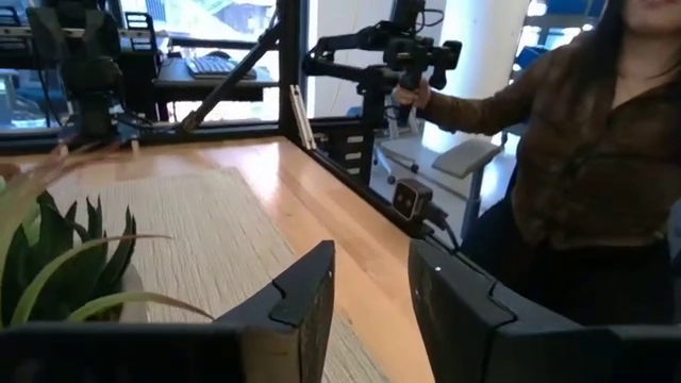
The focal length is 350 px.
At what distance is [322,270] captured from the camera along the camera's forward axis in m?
0.080

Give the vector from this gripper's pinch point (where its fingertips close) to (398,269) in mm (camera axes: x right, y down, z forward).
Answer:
(51, 64, 276)

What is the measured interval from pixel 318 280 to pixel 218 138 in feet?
2.385

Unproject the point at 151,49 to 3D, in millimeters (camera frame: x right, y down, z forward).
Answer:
(-306, -231, 543)

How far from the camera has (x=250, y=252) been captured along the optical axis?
0.377 metres

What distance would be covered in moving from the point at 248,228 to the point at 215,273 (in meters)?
0.094

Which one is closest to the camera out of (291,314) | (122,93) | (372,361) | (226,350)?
(226,350)

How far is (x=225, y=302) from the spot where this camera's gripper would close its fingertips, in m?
0.239

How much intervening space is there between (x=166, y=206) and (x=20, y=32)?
28.3 centimetres

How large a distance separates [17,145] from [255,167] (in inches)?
17.04

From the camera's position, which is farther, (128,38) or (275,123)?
(275,123)

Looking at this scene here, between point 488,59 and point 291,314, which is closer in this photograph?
point 291,314

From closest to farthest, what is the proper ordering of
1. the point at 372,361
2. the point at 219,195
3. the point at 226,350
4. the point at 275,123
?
1. the point at 226,350
2. the point at 372,361
3. the point at 219,195
4. the point at 275,123

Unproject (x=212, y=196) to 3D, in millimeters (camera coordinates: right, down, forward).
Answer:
(-185, 2, 486)

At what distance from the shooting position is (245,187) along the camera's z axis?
523mm

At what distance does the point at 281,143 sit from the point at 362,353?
543mm

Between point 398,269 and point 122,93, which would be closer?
point 398,269

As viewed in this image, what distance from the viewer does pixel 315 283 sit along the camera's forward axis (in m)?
0.073

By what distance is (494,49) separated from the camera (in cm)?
258.9

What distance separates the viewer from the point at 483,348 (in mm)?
64

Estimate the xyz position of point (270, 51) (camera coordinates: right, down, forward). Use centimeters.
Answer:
(-15.7, -30.8, 73.8)

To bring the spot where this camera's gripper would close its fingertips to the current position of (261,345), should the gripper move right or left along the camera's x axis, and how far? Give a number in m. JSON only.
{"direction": "left", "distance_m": 0.019}

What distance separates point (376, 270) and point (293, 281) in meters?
0.315

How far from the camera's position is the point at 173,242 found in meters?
0.378

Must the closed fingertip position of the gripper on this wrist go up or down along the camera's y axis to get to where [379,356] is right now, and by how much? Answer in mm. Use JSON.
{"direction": "down", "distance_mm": 113}

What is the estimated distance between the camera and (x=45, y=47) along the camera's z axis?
0.438 m

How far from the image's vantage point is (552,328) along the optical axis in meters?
0.057
